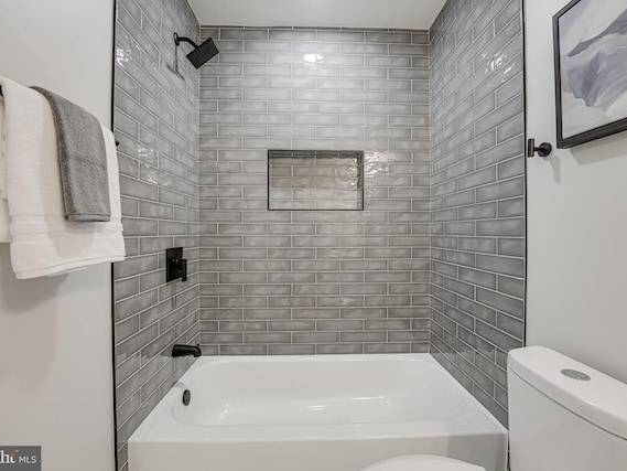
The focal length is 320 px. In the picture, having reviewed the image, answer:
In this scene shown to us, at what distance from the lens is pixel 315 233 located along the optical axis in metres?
2.21

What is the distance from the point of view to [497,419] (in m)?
1.40

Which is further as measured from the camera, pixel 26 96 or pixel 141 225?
pixel 141 225

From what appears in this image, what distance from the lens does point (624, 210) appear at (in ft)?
2.81

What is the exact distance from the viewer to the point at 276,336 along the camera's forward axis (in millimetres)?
2215

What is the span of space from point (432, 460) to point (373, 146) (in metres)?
1.81

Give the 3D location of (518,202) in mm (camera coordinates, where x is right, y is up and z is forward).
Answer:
(841, 136, 1282)

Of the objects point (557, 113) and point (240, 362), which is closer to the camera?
point (557, 113)

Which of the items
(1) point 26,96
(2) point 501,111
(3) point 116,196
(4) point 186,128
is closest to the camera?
(1) point 26,96

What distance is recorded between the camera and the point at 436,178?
7.00 ft

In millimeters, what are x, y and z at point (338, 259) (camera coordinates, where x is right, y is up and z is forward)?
(180, -170, 2217)

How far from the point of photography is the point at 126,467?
4.20 feet

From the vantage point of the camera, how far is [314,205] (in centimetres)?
225

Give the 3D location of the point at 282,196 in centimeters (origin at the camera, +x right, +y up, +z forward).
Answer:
(-22, 28, 226)

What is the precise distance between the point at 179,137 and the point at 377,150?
1291 millimetres

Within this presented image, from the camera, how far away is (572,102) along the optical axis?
0.99 meters

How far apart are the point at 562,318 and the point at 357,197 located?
1433 millimetres

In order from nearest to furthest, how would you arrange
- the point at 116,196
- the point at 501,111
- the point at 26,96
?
the point at 26,96 < the point at 116,196 < the point at 501,111

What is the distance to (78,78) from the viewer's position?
1049mm

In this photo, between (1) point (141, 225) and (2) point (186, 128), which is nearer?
(1) point (141, 225)

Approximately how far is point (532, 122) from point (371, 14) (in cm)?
141

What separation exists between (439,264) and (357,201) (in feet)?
2.30

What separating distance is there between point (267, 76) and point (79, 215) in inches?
69.2
